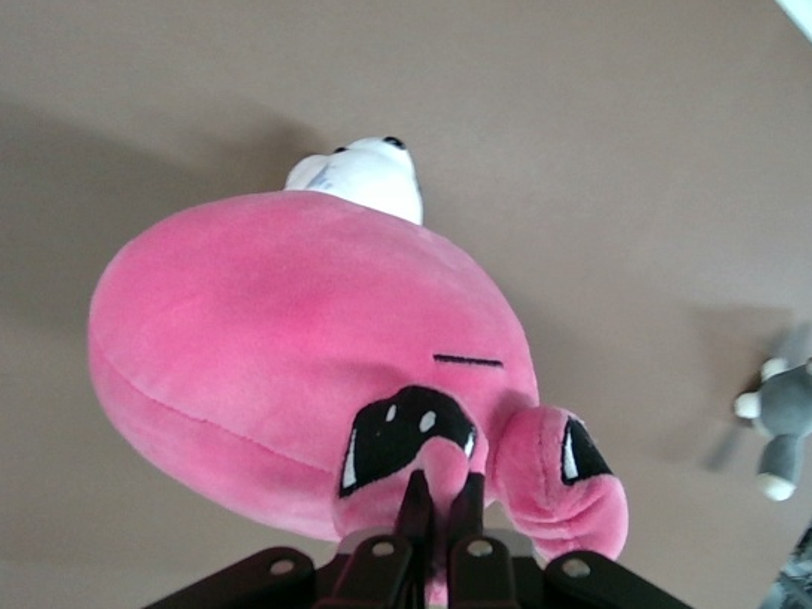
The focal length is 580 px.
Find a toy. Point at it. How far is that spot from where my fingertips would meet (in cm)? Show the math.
Where the fingertips would meet: pixel (445, 526), depth ≈ 16.4 cm
Toy: pixel (300, 347), depth ≈ 18.8 cm
Ahead = object depth - fingertip depth = 18.8 - 16.4 = 2.4 cm
Right of the fingertips ≈ -4.9 cm
Down from the fingertips ≈ -4.9 cm
Straight-line distance = √(ahead² + right² + down²) = √(2.4² + (-4.9)² + (-4.9)²) = 7.3 cm
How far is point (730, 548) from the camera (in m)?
1.047
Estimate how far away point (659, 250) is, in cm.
73.3
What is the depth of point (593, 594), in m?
0.103
